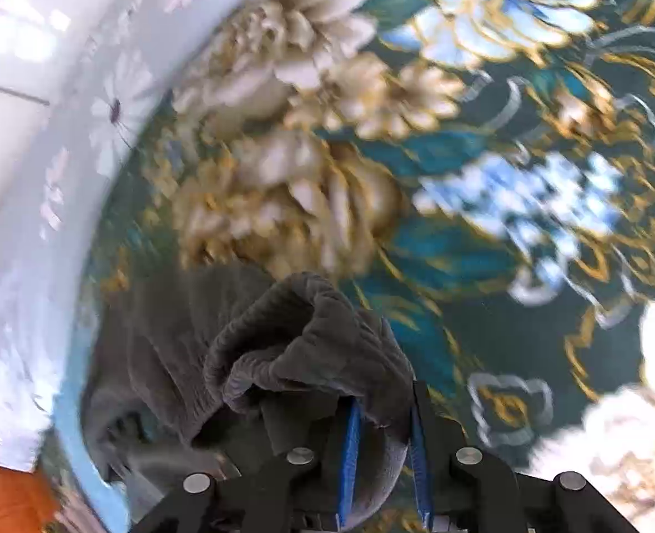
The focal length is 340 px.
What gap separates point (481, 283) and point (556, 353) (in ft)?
0.227

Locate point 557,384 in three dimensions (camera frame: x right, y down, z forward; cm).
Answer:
(14.7, 7.5, 17.6)

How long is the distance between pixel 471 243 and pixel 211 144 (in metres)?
0.282

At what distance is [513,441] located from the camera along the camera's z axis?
0.184 metres

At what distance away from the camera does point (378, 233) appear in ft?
0.796

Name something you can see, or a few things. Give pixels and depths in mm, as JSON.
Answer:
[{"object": "dark green floral blanket", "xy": [539, 159], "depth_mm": 195}, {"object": "grey sweatshirt", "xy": [312, 353], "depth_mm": 109}]

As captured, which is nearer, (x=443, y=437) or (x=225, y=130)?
(x=443, y=437)

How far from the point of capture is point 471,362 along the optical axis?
8.01 inches

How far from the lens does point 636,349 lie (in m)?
0.152

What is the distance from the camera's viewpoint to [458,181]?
0.220 meters

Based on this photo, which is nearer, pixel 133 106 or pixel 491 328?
pixel 491 328

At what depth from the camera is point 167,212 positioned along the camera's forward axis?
1.203ft

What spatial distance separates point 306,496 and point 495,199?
208 millimetres

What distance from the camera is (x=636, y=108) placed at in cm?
15.8

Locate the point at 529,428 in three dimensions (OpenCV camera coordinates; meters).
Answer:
(0.132, 0.107, 0.181)

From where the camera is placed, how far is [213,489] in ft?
0.208

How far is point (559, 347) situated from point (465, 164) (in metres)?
0.139

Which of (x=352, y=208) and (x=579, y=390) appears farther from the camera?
(x=352, y=208)
